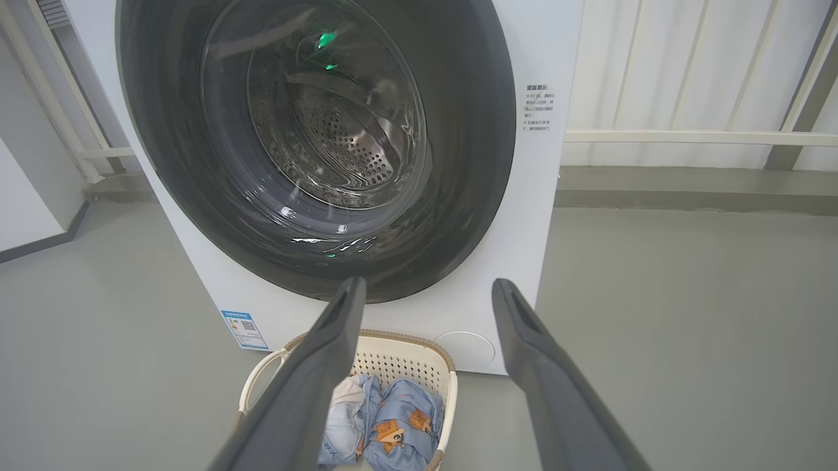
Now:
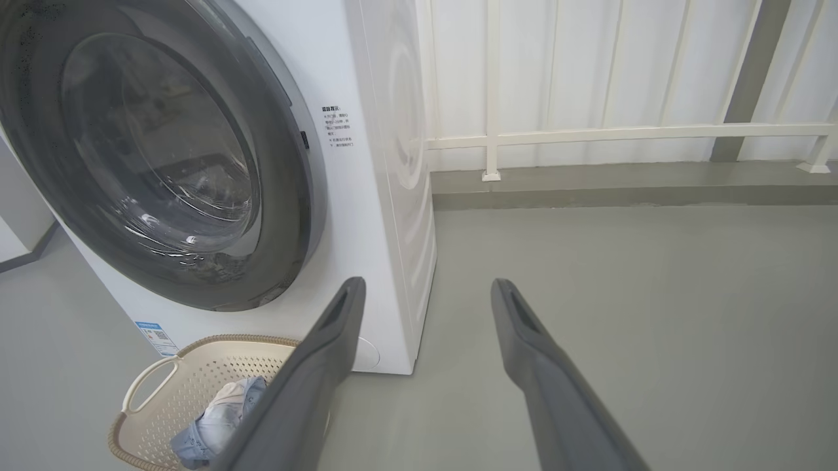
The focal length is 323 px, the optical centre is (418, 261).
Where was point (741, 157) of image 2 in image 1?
[797, 166]
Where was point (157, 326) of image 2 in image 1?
[247, 315]
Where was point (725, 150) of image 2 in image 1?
[780, 158]
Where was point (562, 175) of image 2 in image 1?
[621, 175]
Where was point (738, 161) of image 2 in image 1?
[793, 171]
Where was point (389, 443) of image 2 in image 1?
[513, 446]
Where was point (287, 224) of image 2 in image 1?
[465, 212]
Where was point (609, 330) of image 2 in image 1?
[708, 334]
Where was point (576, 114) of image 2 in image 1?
[642, 114]
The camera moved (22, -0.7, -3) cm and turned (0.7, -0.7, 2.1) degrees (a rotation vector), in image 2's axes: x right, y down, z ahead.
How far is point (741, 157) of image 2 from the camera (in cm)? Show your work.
Match in image 1: (797, 166)
Lens distortion: too large to triangulate
Estimated depth ≈ 118.7 cm
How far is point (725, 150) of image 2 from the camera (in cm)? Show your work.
Match in image 1: (780, 158)
Lens distortion: too large to triangulate
Estimated depth ≈ 118.5 cm
